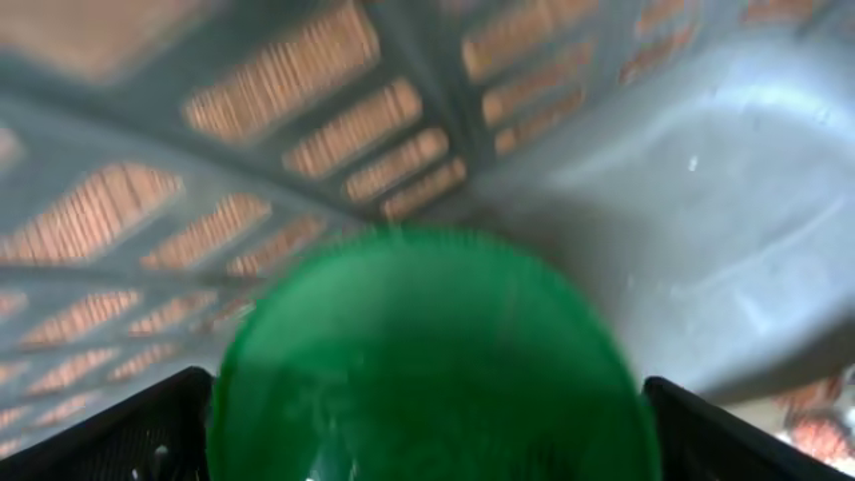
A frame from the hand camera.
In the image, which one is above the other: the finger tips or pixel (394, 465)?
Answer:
The finger tips.
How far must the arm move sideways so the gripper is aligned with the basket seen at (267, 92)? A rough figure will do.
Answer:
21 mm to the left.
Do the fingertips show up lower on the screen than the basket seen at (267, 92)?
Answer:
Yes.
